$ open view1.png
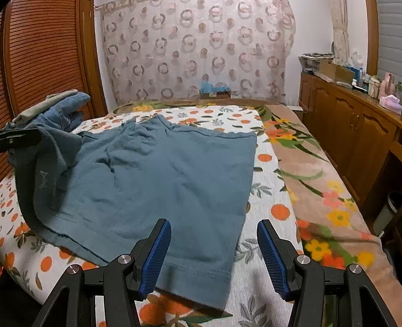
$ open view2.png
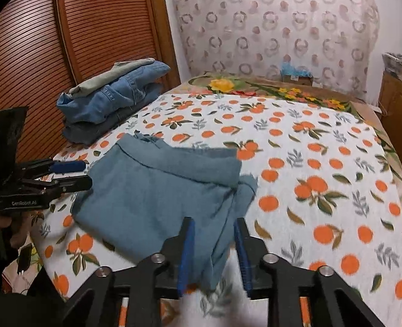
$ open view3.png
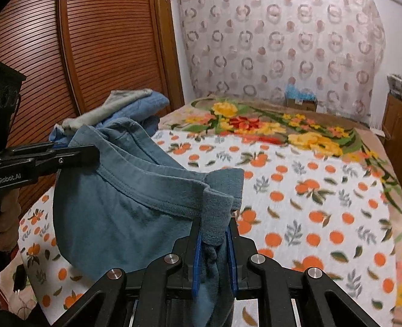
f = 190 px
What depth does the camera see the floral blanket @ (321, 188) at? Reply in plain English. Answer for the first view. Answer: Looking through the camera, the floral blanket @ (321, 188) is about 21.8 inches away.
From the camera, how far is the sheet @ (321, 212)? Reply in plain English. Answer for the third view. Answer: The z-distance from the camera to the sheet @ (321, 212) is 8.9 inches.
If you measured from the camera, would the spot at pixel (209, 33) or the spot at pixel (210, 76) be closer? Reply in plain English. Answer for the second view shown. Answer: Between the spot at pixel (209, 33) and the spot at pixel (210, 76), the lens is nearest to the spot at pixel (210, 76).
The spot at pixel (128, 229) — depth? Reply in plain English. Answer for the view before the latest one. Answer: The camera is separated from the spot at pixel (128, 229) by 7.1 inches.
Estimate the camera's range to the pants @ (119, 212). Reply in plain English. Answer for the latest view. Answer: The pants @ (119, 212) are at a depth of 5.8 inches.
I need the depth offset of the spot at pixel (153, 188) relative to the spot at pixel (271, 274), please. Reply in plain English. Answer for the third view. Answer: The distance from the camera to the spot at pixel (153, 188) exceeds that to the spot at pixel (271, 274) by 3.3 inches.
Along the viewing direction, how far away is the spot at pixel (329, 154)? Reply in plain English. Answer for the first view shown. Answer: Relative to the camera, the spot at pixel (329, 154) sits at a depth of 57.0 inches.
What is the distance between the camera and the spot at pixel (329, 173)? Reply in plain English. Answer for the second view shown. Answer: The z-distance from the camera to the spot at pixel (329, 173) is 8.1 inches.
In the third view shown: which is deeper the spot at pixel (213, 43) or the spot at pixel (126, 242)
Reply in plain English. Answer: For the spot at pixel (213, 43) versus the spot at pixel (126, 242), the deeper object is the spot at pixel (213, 43).
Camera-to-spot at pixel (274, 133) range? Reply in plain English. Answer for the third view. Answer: From where the picture was taken, the spot at pixel (274, 133) is about 39.3 inches away.
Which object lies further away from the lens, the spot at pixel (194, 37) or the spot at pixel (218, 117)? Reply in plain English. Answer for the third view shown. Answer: Measured from the camera, the farther of the spot at pixel (194, 37) and the spot at pixel (218, 117) is the spot at pixel (194, 37).
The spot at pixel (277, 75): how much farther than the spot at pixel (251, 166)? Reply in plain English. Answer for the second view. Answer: Depth-wise, the spot at pixel (277, 75) exceeds the spot at pixel (251, 166) by 62.7 inches.
